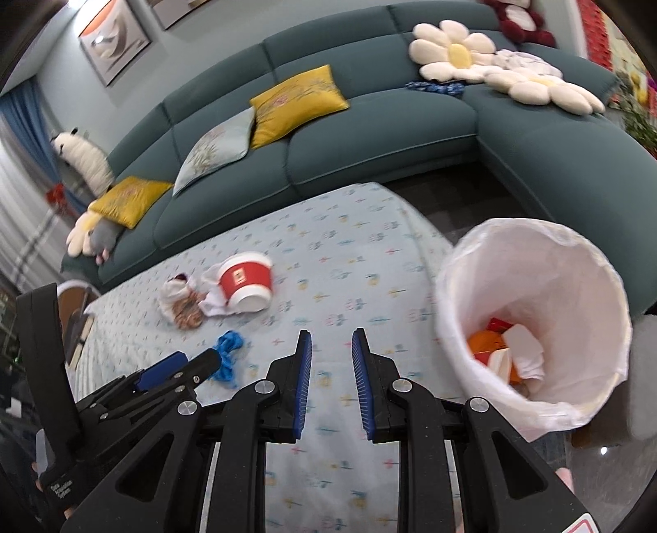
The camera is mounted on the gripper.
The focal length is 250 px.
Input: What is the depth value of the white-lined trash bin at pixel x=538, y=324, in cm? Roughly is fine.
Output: 33 cm.
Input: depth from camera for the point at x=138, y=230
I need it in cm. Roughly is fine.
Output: 102 cm.
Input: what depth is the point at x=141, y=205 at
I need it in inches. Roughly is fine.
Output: 43 in.
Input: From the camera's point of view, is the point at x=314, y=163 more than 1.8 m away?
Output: No.
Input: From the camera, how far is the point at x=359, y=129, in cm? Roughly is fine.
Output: 74 cm.
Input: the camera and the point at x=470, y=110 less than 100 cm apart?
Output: Yes.
